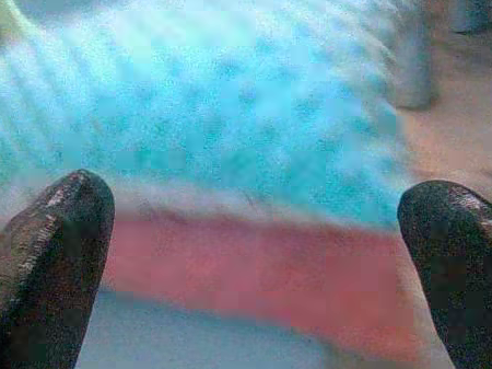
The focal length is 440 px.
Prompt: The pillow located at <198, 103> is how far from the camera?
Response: The camera sees the pillow located at <198, 103> at a depth of 195 mm.

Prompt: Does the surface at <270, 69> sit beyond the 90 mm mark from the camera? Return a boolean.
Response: True

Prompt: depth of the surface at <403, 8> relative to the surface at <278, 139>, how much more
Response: The additional distance from the camera to the surface at <403, 8>, beyond the surface at <278, 139>, is 87 mm.

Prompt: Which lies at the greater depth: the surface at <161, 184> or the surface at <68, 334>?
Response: Between the surface at <161, 184> and the surface at <68, 334>, the more distant from the lens is the surface at <161, 184>.

